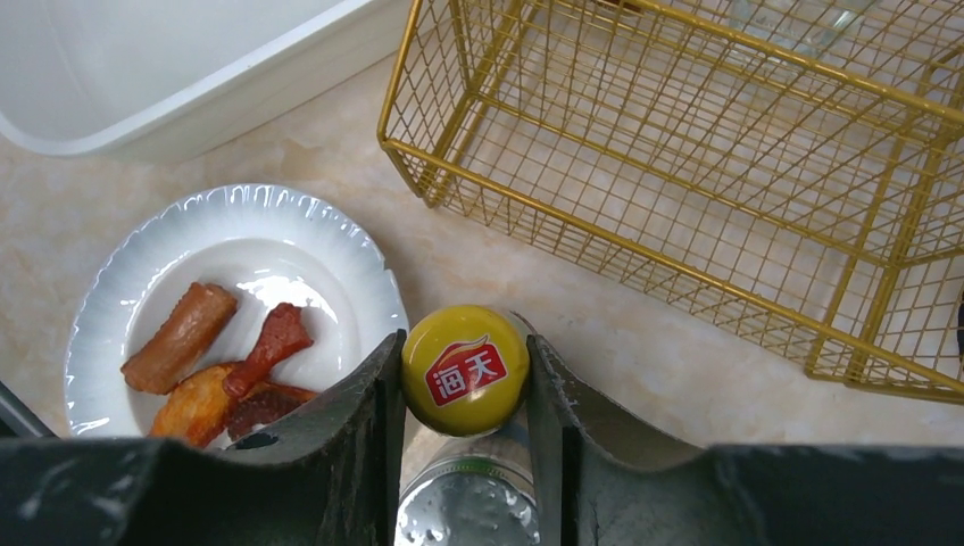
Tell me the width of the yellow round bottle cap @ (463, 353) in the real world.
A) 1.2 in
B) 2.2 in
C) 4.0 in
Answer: A)
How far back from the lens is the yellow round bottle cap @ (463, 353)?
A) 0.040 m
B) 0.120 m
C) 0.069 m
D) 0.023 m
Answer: B)
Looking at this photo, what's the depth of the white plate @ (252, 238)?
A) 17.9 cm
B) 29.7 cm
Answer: B)
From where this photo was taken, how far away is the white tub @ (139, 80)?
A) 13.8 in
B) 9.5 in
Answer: A)
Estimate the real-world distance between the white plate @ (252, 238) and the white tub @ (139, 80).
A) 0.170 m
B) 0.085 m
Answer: A)
